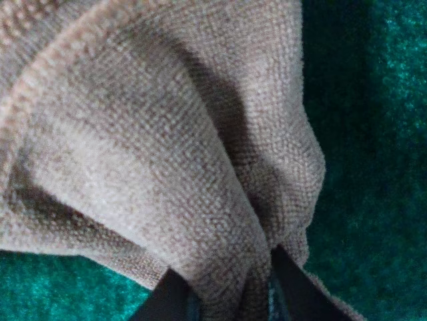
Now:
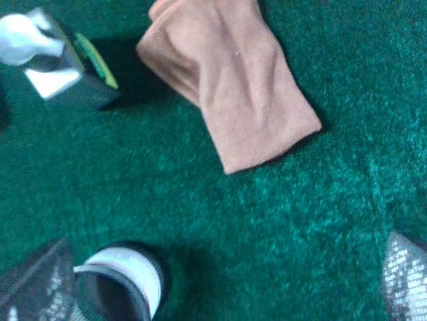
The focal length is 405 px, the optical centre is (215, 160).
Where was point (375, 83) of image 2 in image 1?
out of view
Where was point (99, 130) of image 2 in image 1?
out of view
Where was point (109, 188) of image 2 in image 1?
out of view
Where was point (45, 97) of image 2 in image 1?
out of view
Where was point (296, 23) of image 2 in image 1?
[392, 92]
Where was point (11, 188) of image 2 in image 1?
out of view
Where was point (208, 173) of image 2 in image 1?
out of view
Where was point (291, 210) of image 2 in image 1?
out of view
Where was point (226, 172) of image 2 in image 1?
out of view
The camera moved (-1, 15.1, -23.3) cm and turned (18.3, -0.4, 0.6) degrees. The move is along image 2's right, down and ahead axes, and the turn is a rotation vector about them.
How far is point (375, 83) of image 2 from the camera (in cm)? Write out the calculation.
Same point in image 1: out of view, so can't triangulate
Depth by eye ≈ 38.3 cm
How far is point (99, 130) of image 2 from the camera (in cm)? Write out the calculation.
Same point in image 1: out of view, so can't triangulate
Depth by eye ≈ 39.6 cm
